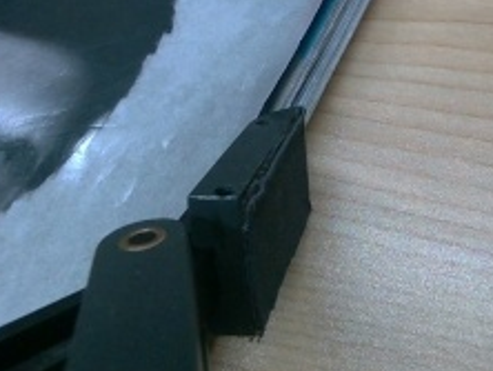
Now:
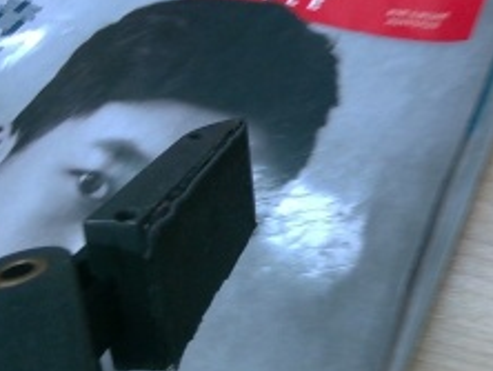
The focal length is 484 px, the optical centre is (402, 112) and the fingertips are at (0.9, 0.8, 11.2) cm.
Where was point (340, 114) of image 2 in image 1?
[173, 41]
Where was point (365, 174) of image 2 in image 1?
[191, 103]
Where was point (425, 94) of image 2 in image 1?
[265, 19]
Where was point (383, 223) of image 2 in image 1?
[203, 153]
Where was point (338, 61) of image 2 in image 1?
out of view
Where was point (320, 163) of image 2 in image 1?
[144, 92]
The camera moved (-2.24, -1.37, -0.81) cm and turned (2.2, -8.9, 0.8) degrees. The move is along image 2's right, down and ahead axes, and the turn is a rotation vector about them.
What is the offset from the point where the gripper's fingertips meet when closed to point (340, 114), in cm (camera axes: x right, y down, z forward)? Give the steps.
Match in image 1: (173, 41)
Lens distortion: small
Corrected for the turn = (173, 41) rotated by (-2.2, 8.9, -0.8) degrees = (259, 66)
Parallax in x = 259 - 340 = -81 px
Pixels from centre = 259 - 402 = -143 px
Depth = (focal length * move right - pixels from centre * move ahead) / parallax = (484 * (-2.24) - (-143) * (-0.81)) / (-81) = (-1084.16 - 115.83) / (-81) = -1199.99 / (-81) = 14.8 cm
Right of the camera = (x - centre x) * depth / focal length = (340 - 402) * 14.8 / 484 = -1.9 cm
Down from the camera = (y - centre y) * depth / focal length = (114 - 112) * 14.8 / 484 = 0.1 cm
From the fingertips = (right, down, depth) - fingertips = (-1.9, 0.1, 14.8) - (0.9, 0.8, 11.2) = (-2.8, -0.7, 3.6) cm
Would closing now pinch that exact spot? no
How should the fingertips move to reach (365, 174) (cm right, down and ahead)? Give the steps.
Match in image 1: (191, 103)
Lens distortion: small
Corrected for the turn = (191, 103) rotated by (-2.2, 8.9, -0.8) degrees = (275, 124)
Parallax in x = 275 - 365 = -90 px
Pixels from centre = 275 - 402 = -127 px
Depth = (focal length * move right - pixels from centre * move ahead) / parallax = (484 * (-2.24) - (-127) * (-0.81)) / (-90) = (-1084.16 - 102.87) / (-90) = -1187.03 / (-90) = 13.2 cm
Right of the camera = (x - centre x) * depth / focal length = (365 - 402) * 13.2 / 484 = -1.0 cm
Down from the camera = (y - centre y) * depth / focal length = (174 - 112) * 13.2 / 484 = 1.7 cm
From the fingertips = (right, down, depth) - fingertips = (-1.0, 1.7, 13.2) - (0.9, 0.8, 11.2) = (-1.9, 0.9, 2.0) cm
Would closing now pinch that exact spot? no
